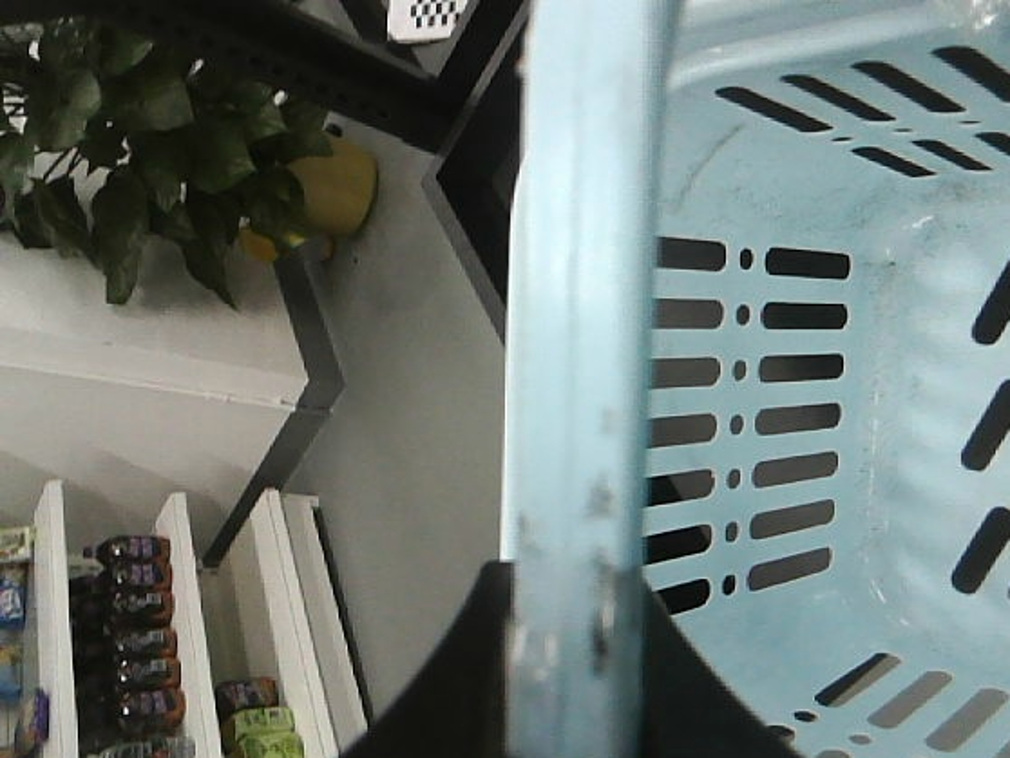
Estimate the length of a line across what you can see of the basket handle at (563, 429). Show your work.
True size ≈ 1.4 cm
Edge pixels: (507, 427), (643, 434)
Size in pixels = sqrt((643 - 507)^2 + (434 - 427)^2) = 136 px
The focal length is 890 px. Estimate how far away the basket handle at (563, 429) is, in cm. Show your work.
Depth = focal length * true size / size in pixels = 890 * 1.4 / 136 = 9.2 cm
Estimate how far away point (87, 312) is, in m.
2.260
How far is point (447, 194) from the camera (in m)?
1.017
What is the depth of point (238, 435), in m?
2.570
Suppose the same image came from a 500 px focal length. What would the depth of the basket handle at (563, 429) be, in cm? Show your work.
Depth = focal length * true size / size in pixels = 500 * 1.4 / 136 = 5.1 cm
